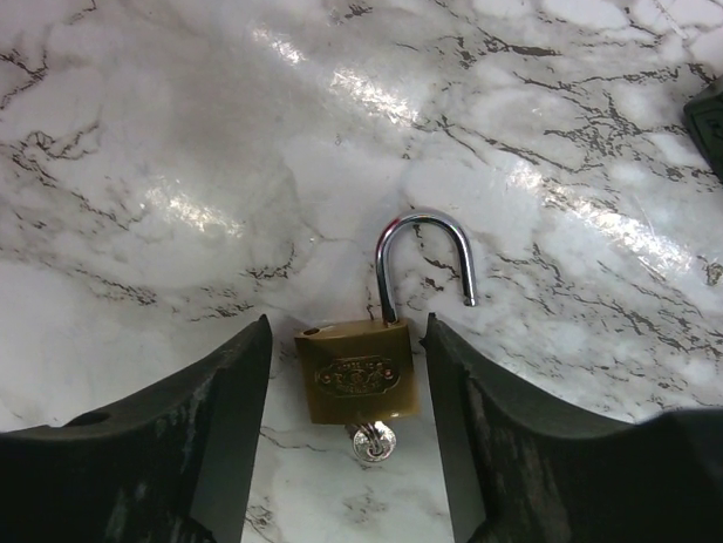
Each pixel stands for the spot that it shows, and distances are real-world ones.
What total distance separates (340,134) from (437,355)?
0.240 ft

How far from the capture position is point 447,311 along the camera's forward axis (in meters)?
0.15

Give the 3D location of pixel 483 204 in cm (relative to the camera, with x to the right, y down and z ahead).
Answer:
(3.7, -2.1, 14.1)

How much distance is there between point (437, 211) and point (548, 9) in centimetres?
6.4

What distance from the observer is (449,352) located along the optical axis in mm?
115

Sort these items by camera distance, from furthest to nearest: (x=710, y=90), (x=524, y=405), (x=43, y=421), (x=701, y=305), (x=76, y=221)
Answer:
(x=43, y=421)
(x=76, y=221)
(x=701, y=305)
(x=710, y=90)
(x=524, y=405)

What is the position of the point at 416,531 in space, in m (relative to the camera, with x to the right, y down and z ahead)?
(0.020, 0.097, 0.169)

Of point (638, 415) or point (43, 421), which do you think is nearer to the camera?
point (638, 415)

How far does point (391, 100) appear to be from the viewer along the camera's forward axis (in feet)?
0.45

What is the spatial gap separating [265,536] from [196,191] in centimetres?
13.4

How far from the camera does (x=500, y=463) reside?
0.07m

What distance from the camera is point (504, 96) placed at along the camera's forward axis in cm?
13.4

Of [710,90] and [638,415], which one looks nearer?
[710,90]

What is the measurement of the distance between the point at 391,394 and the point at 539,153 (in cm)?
8.7

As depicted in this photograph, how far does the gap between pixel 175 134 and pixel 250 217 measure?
3.6 centimetres

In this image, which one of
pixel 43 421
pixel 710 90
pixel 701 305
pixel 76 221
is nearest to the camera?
pixel 710 90

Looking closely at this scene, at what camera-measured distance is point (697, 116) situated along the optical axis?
0.391ft

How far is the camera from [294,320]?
15.8 centimetres

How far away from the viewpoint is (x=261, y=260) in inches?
6.09

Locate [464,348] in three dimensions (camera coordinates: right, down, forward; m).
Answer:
(0.026, 0.020, 0.117)

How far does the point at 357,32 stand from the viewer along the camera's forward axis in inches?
5.33

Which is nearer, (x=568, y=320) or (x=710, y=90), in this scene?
(x=710, y=90)

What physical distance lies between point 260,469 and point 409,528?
0.196 feet
